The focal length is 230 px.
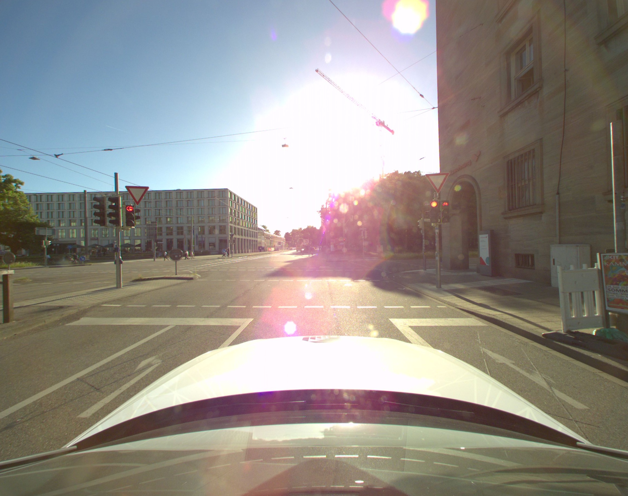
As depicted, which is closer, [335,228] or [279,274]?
[279,274]

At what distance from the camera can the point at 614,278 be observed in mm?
3521

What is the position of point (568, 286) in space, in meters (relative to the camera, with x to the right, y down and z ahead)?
(3.92, 0.62, 3.68)

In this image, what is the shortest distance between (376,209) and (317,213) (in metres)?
14.0

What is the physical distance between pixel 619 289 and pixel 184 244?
3436 inches

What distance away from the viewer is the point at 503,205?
31.2 feet

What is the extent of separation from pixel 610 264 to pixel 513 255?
639 centimetres

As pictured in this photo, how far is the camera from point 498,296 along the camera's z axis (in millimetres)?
6631

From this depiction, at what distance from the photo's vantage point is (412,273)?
12905 mm

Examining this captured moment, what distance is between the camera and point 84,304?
21.6ft

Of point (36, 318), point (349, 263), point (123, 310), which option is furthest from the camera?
point (349, 263)

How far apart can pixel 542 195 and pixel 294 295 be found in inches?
350

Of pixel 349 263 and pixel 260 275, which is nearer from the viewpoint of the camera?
pixel 260 275

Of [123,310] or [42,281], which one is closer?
[123,310]

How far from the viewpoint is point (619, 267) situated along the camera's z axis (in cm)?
348

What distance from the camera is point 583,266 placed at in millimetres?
3681

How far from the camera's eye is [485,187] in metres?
10.5

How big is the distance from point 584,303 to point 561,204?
17.4 feet

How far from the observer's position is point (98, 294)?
7774 mm

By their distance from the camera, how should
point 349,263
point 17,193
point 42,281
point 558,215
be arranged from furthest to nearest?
1. point 17,193
2. point 349,263
3. point 42,281
4. point 558,215

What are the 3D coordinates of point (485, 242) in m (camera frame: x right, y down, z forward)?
(7.18, -0.17, 10.10)

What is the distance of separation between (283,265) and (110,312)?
14443 millimetres

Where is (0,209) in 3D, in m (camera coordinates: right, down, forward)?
(-51.47, -5.90, 38.02)
